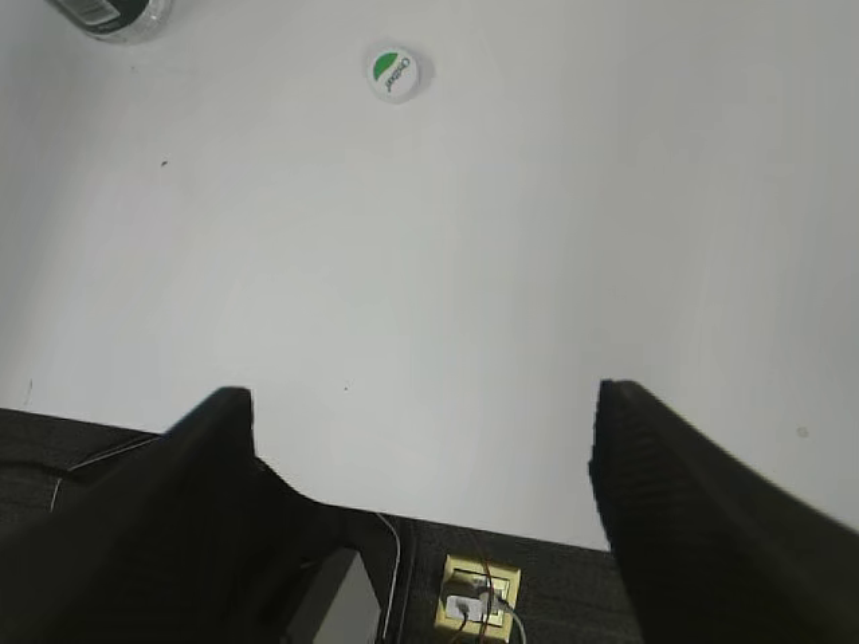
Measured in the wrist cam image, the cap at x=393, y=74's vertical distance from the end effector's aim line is 3.1 centimeters up.
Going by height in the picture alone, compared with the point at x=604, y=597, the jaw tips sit higher.
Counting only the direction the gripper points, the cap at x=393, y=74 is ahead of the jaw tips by 31.6 centimeters.
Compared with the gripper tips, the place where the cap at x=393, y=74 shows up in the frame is higher.
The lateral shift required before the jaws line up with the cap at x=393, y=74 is 1.3 centimeters left.
